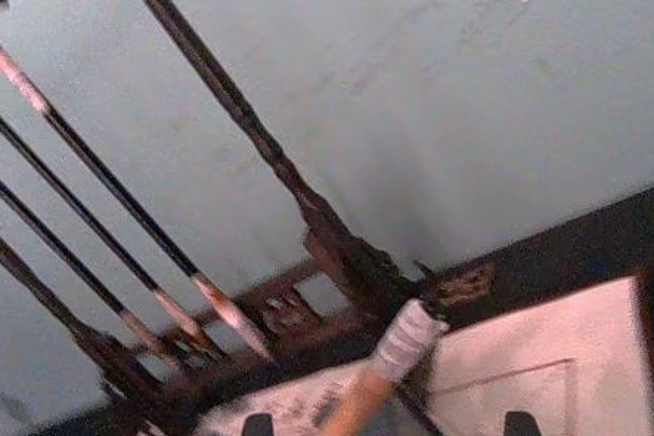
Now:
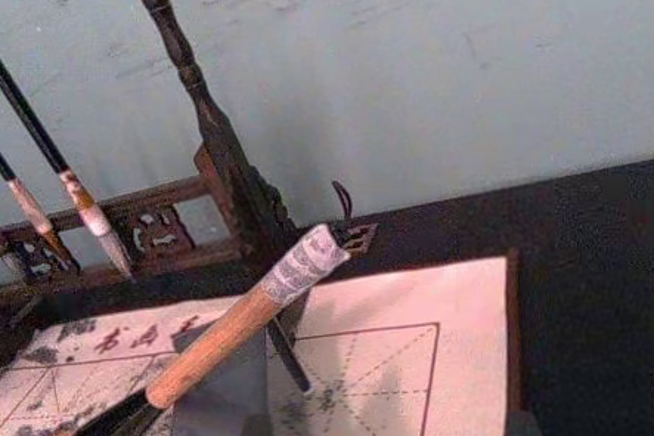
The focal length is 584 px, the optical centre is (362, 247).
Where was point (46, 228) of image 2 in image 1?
[191, 326]
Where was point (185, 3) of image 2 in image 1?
[271, 103]
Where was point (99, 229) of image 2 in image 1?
[235, 321]
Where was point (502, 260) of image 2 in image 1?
[629, 281]
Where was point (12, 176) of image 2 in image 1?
[156, 287]
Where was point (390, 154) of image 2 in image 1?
[490, 192]
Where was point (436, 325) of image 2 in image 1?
[568, 362]
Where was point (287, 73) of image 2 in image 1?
[375, 138]
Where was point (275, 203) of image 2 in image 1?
[385, 265]
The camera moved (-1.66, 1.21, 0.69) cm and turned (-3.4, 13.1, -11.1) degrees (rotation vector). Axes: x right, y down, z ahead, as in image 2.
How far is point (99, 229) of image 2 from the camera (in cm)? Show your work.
Match in image 1: (235, 321)
Lens distortion: small
With the camera's turn undone = (235, 321) rotated by (3.4, -13.1, 11.1) degrees = (77, 249)
Shift in x = 77 - 99 = -22 px
Pixels from centre = 77 - 362 = -285 px
Depth = (focal length × move right - pixels from centre × move ahead) / shift = (584 × (-1.66) - (-285) × 0.69) / (-22) = (-969.44 - (-196.65)) / (-22) = -772.79 / (-22) = 35.1 cm
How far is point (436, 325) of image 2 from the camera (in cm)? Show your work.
Match in image 1: (568, 362)
Lens distortion: small
With the camera's turn undone = (568, 362) rotated by (3.4, -13.1, 11.1) degrees = (405, 345)
Shift in x = 405 - 436 = -31 px
Pixels from centre = 405 - 362 = 43 px
Depth = (focal length × move right - pixels from centre × move ahead) / shift = (584 × (-1.66) - 43 × 0.69) / (-31) = (-969.44 - 29.67) / (-31) = -999.11 / (-31) = 32.2 cm
